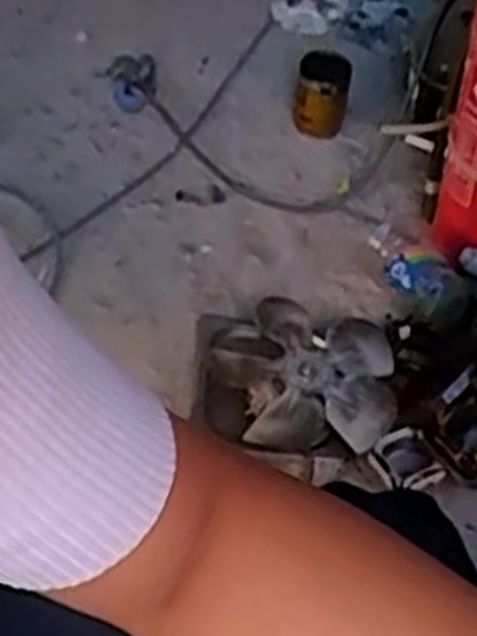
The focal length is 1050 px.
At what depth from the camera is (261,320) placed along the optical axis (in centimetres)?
104.5

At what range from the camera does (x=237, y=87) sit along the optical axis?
1415 mm

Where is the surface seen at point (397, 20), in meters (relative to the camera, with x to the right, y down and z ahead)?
(0.217, -0.402, 1.458)

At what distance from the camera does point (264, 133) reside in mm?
1328

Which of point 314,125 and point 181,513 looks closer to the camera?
point 181,513

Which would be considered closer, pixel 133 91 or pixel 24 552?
pixel 24 552

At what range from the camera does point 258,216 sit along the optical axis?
1226mm

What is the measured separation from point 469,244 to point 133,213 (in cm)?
38.4

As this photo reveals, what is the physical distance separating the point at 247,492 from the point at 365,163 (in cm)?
95.6

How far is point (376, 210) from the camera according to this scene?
3.993ft

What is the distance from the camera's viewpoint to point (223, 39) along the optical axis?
1442mm

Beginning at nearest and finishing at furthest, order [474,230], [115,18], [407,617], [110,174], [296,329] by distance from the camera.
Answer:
[407,617] → [296,329] → [474,230] → [110,174] → [115,18]

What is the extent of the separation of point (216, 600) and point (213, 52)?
1.142 m

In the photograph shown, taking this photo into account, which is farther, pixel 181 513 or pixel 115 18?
pixel 115 18

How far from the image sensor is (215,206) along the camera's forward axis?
1242 mm

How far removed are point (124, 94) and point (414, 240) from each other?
1.444ft

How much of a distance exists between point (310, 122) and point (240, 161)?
0.098 metres

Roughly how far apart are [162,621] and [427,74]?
0.989m

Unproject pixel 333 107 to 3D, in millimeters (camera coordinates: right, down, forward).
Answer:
(114, -251, 1280)

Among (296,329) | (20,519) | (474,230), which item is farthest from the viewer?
(474,230)

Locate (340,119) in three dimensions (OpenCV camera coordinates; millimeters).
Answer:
(125, -241, 1307)

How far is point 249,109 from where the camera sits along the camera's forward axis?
1360 mm

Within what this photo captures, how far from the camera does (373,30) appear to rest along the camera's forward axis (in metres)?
1.438
